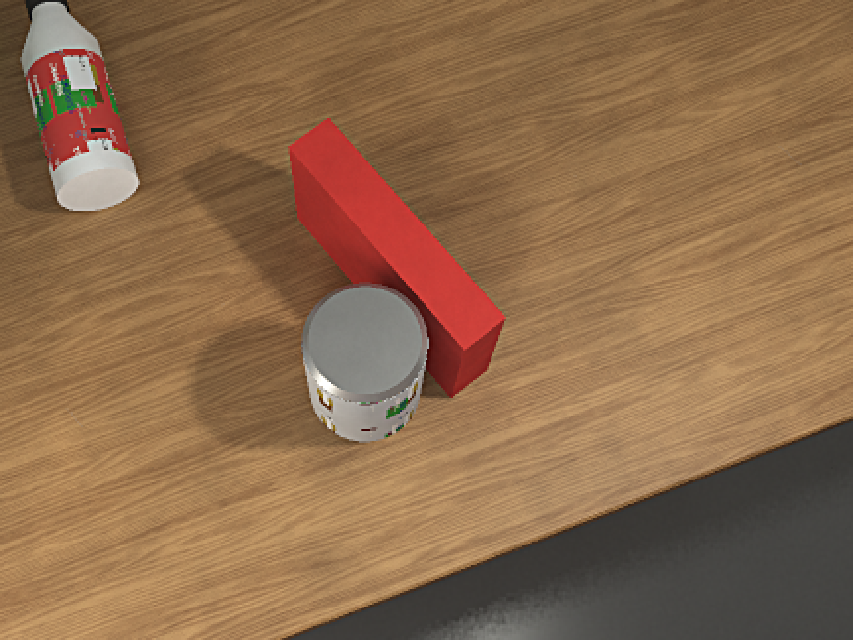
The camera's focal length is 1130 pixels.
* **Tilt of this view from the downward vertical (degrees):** 19°
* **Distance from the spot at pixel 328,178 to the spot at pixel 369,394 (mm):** 140 mm
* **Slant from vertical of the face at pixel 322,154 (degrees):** 90°
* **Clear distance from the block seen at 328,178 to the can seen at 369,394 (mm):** 4 mm
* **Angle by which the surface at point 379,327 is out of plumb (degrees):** 90°
